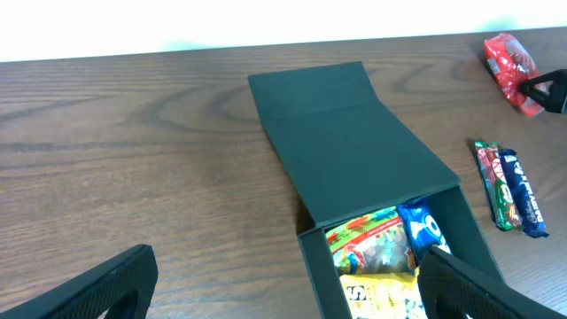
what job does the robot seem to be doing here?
moving wrapped packets into or out of a box
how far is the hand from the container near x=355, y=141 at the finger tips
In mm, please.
316
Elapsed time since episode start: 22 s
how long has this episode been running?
22 s
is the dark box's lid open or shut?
The lid is open and folded back.
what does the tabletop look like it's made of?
wood, or a wood-look finish
